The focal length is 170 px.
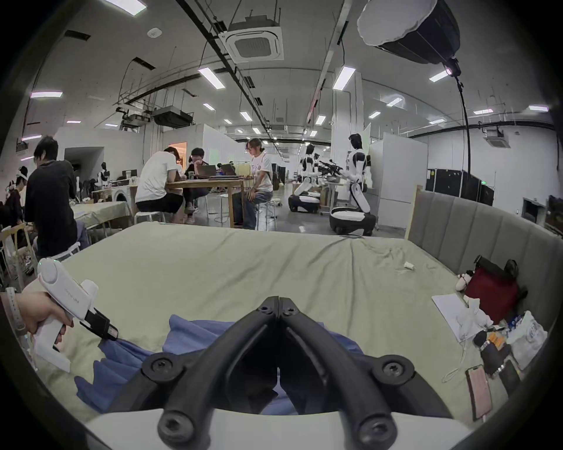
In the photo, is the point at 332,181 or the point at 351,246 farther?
the point at 332,181

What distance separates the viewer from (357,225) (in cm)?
225.6

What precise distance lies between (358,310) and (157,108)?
860.6cm

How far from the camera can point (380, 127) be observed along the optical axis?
594.2 centimetres

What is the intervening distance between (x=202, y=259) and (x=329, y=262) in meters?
0.52

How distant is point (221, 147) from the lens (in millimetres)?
7059

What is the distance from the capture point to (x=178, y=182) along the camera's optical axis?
5.459ft

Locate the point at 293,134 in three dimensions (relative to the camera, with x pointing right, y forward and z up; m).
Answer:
(0.584, 7.680, 4.624)

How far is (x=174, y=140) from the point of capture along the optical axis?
581.5 centimetres

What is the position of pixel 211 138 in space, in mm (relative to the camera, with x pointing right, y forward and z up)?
(-3068, 6267, 3816)

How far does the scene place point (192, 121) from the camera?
5.70 meters

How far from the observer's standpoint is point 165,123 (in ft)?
16.02

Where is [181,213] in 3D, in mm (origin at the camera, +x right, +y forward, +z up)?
(-1280, 1892, 150)

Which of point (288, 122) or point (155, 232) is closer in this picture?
point (155, 232)

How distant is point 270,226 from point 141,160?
278.66 inches

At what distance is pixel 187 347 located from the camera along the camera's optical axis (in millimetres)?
244

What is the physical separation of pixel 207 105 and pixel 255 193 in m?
7.06

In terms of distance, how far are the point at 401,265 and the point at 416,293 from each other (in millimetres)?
210

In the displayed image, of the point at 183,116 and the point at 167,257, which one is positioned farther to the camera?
the point at 183,116

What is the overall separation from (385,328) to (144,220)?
205.6 centimetres

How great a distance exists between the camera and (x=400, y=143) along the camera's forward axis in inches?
88.35

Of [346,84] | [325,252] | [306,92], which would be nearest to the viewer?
[325,252]

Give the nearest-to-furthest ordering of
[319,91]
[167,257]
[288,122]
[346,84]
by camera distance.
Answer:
1. [167,257]
2. [346,84]
3. [319,91]
4. [288,122]
